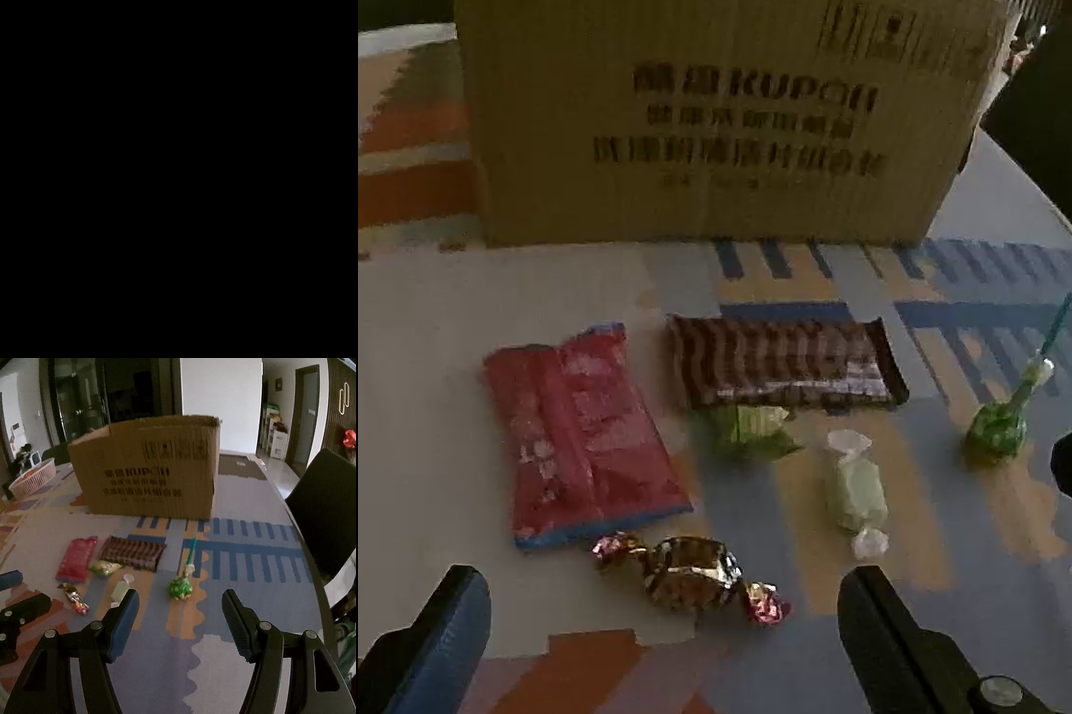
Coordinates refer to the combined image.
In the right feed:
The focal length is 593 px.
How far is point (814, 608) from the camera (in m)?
0.179
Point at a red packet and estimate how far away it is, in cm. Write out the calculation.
Pixel: (580, 444)
Edge pixels: (508, 453), (652, 418)
Span in pixels = √((652 - 508)² + (453 - 418)²) = 148 px
Real span ≈ 5.0 cm
Distance from the camera = focal length × real span / span in pixels = 593 × 5.0 / 148 = 20.0 cm
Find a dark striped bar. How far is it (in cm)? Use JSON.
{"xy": [782, 364], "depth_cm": 22.7}
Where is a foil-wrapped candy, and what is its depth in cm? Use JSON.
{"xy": [690, 573], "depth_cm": 16.2}
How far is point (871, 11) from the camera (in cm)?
17.9
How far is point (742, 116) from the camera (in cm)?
22.1
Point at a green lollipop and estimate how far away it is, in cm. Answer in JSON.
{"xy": [1002, 419], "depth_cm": 20.2}
